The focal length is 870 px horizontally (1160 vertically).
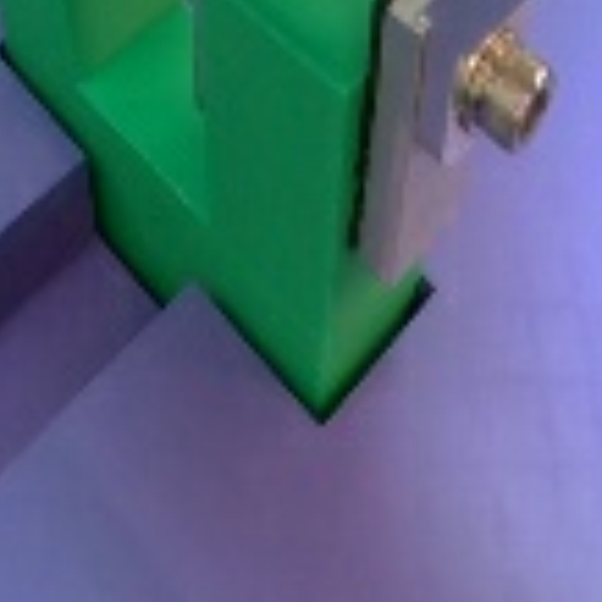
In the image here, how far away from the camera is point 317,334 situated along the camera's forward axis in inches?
5.89

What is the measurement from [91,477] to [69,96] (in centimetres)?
6.6

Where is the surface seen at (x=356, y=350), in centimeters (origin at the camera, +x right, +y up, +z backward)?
(1.0, -0.7, -16.2)

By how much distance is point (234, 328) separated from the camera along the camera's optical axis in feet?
0.560

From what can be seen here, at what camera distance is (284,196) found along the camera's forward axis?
13.8 centimetres

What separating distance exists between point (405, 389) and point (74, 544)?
0.064 m

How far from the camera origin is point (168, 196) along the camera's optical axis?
0.559 feet

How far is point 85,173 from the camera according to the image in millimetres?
187

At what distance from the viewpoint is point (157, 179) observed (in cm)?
17.1

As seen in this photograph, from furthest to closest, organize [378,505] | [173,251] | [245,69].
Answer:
[173,251] → [378,505] → [245,69]

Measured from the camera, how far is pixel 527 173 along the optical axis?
0.621 feet

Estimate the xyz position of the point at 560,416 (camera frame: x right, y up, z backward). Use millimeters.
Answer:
(48, -16, -163)

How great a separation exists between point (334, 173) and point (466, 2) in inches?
1.07

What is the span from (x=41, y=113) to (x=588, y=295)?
0.392 feet

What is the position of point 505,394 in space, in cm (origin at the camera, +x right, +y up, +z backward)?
(3.8, -1.3, -16.4)

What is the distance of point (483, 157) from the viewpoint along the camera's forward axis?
191mm

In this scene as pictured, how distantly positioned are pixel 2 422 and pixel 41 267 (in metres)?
0.028

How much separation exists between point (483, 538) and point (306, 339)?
0.040m

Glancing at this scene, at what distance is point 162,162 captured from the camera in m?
0.171

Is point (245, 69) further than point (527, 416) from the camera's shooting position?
No

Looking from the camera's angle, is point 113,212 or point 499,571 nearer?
point 499,571

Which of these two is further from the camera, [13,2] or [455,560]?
[13,2]

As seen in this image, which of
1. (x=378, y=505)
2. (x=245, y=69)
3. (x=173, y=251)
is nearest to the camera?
(x=245, y=69)
